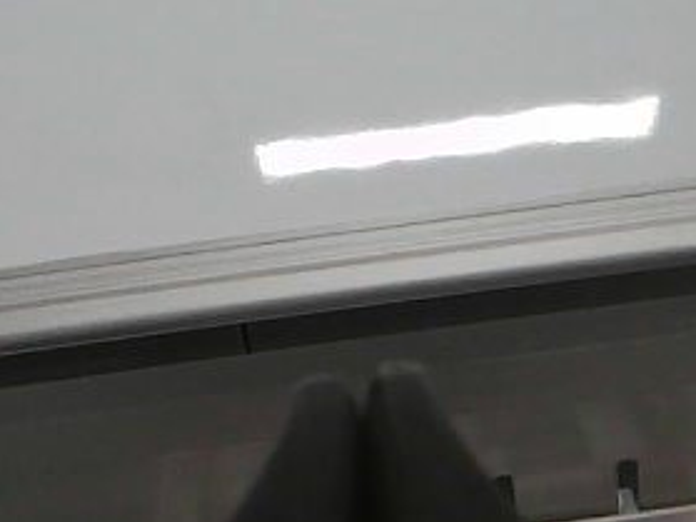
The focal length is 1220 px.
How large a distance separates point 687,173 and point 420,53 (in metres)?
0.074

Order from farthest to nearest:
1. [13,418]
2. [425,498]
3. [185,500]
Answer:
[185,500] → [13,418] → [425,498]

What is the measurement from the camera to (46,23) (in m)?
0.310

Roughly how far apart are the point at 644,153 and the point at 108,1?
5.59 inches

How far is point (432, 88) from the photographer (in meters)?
0.307

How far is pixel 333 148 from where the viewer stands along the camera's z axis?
12.17 inches

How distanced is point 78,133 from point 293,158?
0.181ft

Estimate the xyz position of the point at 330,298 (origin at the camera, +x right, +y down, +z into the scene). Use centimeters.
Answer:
(-0.4, 0.9, 30.8)

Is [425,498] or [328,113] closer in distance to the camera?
[425,498]

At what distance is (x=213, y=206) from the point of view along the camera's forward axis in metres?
0.311

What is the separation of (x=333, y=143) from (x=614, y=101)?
0.072 meters

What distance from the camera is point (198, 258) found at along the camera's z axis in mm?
312

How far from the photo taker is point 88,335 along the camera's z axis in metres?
0.311

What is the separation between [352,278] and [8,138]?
0.312 ft

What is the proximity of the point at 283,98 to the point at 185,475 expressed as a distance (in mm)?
140

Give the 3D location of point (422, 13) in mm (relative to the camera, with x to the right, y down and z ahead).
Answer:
(19, -63, 306)

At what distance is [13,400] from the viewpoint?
329 millimetres

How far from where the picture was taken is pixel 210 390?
33.4cm

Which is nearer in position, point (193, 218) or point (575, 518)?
point (193, 218)

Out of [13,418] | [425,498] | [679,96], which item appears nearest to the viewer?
[425,498]

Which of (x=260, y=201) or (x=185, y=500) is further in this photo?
(x=185, y=500)

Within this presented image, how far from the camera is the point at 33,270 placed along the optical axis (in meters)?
0.314

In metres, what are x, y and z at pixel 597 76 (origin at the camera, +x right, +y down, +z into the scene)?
(0.063, -0.047, 0.305)
